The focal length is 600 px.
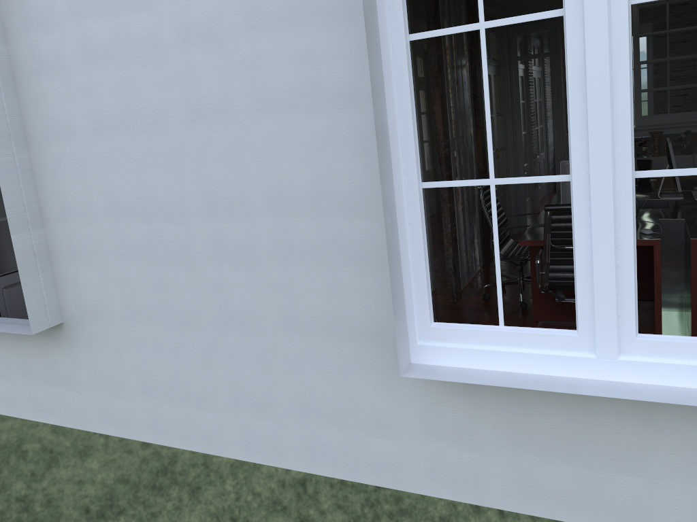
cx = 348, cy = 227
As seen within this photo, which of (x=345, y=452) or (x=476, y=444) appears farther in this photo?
(x=345, y=452)

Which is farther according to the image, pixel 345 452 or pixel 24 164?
pixel 24 164

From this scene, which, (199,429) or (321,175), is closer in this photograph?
(321,175)

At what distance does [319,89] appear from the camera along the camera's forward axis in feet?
8.26

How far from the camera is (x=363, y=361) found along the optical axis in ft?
8.88

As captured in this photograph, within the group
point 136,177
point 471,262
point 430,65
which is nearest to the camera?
point 136,177

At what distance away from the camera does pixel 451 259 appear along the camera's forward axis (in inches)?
204

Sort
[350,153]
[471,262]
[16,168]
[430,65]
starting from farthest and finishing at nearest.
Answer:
[471,262] > [430,65] > [16,168] > [350,153]

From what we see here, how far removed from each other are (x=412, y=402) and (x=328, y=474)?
2.12 feet

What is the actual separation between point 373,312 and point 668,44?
20.1ft

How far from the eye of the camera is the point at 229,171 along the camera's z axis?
2807 millimetres

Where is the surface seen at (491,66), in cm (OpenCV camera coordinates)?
(161, -182, 679)

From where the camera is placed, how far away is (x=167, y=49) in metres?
2.81

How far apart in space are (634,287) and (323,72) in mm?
1435

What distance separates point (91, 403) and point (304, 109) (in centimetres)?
231

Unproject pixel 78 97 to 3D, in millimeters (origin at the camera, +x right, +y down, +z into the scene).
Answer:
(-1399, -674, 3123)

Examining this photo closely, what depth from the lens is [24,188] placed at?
3.35 metres

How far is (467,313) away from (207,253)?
2.66 meters

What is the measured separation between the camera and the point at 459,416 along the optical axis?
8.39 feet

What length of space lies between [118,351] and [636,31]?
21.7ft

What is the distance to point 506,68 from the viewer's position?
730cm

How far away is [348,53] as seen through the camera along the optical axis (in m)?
2.43

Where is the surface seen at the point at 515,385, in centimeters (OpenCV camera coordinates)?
(60, 57, 216)
